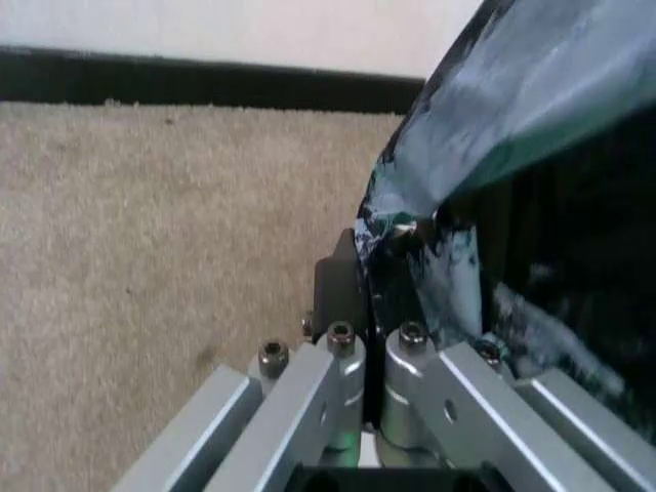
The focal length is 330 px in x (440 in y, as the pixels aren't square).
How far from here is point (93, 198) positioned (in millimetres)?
359

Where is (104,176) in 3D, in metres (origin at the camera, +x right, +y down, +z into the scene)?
(-0.255, -0.063, 0.377)

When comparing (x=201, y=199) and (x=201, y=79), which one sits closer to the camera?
(x=201, y=199)

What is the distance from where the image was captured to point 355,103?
55.4 cm

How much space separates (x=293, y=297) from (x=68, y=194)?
259 millimetres

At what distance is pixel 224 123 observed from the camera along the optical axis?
1.562 feet

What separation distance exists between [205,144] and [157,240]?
0.456ft

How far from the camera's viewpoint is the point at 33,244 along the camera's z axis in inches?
12.40

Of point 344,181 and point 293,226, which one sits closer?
point 293,226

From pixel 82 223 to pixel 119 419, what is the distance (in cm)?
17.6

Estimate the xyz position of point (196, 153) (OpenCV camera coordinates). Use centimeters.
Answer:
(-17.0, -9.5, 43.1)

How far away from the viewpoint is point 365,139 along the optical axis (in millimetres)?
530

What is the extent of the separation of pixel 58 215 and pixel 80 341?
12.4cm

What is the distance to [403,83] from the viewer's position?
0.564 meters

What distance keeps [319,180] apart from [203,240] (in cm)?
16.9

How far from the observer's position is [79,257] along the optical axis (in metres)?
0.319

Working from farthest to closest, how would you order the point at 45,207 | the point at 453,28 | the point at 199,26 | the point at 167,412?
1. the point at 453,28
2. the point at 199,26
3. the point at 45,207
4. the point at 167,412

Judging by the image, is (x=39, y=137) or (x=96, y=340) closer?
(x=96, y=340)

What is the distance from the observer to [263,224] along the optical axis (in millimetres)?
392

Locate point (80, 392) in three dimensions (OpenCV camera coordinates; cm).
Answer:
(-19.1, 8.3, 25.5)

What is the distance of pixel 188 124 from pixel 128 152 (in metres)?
0.083

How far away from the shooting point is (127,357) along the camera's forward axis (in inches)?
10.88

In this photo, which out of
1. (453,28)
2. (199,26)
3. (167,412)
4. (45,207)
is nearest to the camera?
(167,412)
